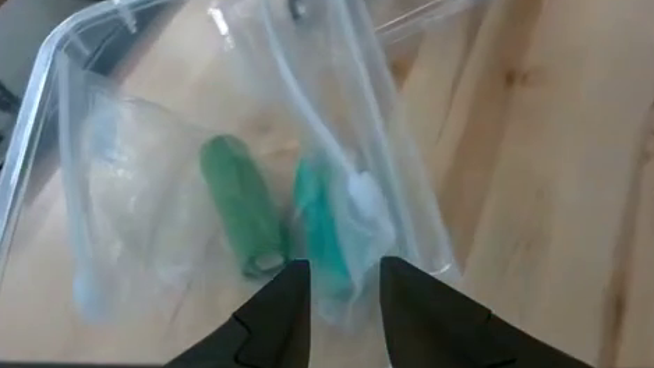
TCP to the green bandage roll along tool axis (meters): 0.22
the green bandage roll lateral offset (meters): left 0.06
